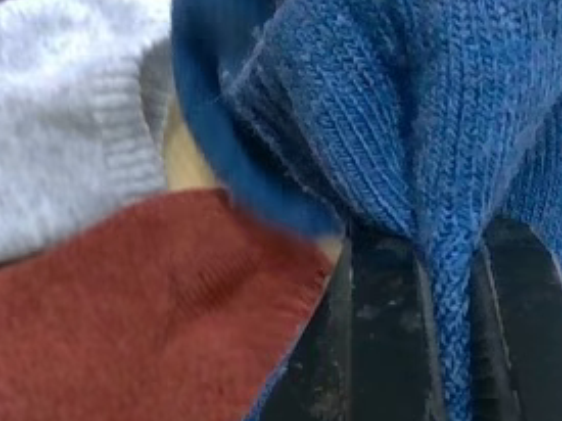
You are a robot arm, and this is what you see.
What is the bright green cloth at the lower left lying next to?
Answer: That cloth is rust-red, not green
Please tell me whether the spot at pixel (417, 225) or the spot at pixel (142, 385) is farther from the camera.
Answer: spot at pixel (142, 385)
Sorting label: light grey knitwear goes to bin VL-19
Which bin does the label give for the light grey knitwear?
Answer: Bin VL-19
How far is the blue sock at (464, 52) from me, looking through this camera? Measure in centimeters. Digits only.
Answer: 8.7
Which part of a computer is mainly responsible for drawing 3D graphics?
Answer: The graphics processor (GPU)
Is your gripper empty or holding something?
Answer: It is holding something.
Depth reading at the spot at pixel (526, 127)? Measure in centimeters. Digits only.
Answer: 9.0
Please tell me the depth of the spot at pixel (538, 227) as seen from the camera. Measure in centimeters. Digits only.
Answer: 9.8
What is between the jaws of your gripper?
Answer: Blue knitted fabric
